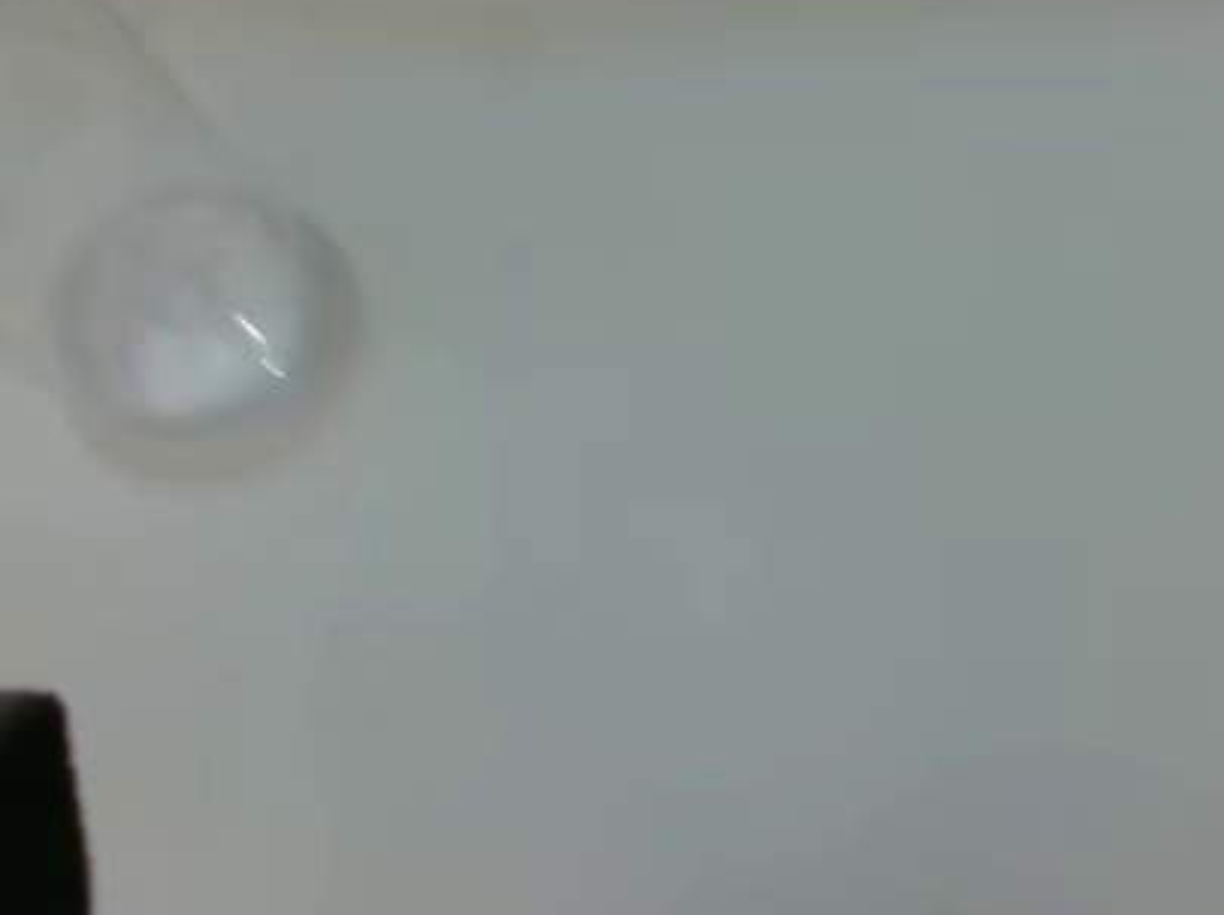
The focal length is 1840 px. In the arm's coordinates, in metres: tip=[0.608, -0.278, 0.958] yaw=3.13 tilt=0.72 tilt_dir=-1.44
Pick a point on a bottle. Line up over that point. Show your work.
Bottle: pixel (46, 191)
Spot straight below the gripper: (856, 848)
Gap right in the picture ≈ -0.181 m
Gap up in the picture ≈ 0.146 m
Picture right, in the arm's axes = (cos(yaw), sin(yaw)) = (cos(3.13), sin(3.13)) = (-1.000, 0.012)
Picture up, in the arm's axes = (-sin(yaw), cos(yaw)) = (-0.012, -1.000)
Move = gap right × picture right + gap up × picture up = -0.181 × (-1.000, 0.012) + 0.146 × (-0.012, -1.000) = (0.179, -0.148) m
Goal = tip + move = (0.608, -0.278) + (0.179, -0.148) = (0.787, -0.426) m
Length of the move = √(0.179² + (-0.148)²) = 0.232 m
Already lined up (within 0.02 m)? 0.232 ≥ 0.02, so no
